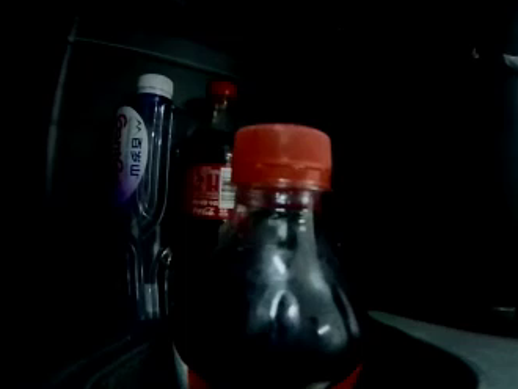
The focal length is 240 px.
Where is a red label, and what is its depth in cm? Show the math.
Location: (207, 189)
Edges: (210, 165), (210, 217)
Apparent size = 217 − 165 = 52 px
Physical size ≈ 4.3 cm
Distance = focal length × physical size / apparent size = 240 × 4.3 / 52 = 19.8 cm
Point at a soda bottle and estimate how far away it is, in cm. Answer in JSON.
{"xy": [266, 339], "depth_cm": 8.0}
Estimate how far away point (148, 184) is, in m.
0.168
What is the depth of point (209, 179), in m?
0.193
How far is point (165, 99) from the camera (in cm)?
17.7
